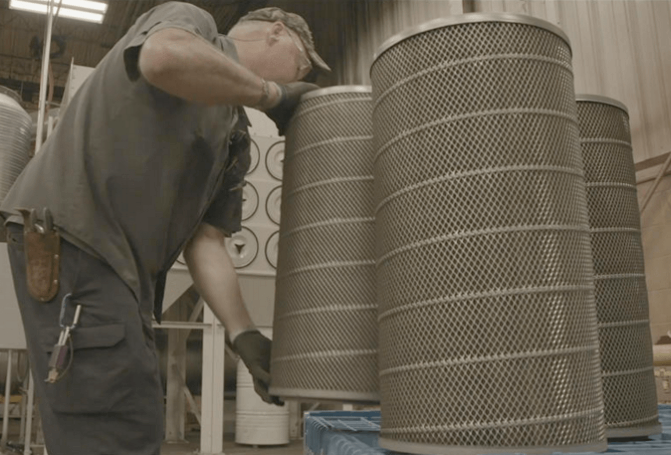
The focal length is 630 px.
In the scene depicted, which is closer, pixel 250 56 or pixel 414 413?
pixel 414 413

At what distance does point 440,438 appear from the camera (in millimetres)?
1020

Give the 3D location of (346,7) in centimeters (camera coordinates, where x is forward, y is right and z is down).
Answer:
(892, 16, -312)

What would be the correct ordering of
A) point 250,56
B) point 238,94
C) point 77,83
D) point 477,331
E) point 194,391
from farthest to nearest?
point 194,391
point 77,83
point 250,56
point 238,94
point 477,331

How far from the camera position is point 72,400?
135 cm

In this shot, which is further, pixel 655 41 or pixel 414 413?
pixel 655 41

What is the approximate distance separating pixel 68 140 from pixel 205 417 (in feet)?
13.8

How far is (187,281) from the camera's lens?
4824 mm

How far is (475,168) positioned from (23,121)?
481 centimetres

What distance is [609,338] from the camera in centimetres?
133

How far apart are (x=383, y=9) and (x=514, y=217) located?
741 centimetres

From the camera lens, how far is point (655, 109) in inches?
156

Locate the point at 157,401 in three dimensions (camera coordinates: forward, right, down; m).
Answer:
(1.43, -0.41, 0.40)

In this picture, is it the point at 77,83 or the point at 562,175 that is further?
the point at 77,83

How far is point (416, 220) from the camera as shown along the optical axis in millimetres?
1095

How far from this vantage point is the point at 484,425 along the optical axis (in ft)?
3.24

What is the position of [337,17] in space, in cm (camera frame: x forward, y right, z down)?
(917, 3, -306)

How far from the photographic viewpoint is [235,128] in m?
1.72

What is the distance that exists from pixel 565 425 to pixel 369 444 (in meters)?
0.41

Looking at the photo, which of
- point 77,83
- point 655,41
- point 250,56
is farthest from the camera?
point 77,83

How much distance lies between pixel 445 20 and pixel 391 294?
498 millimetres

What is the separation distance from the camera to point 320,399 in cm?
137

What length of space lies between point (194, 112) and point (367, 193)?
46 cm
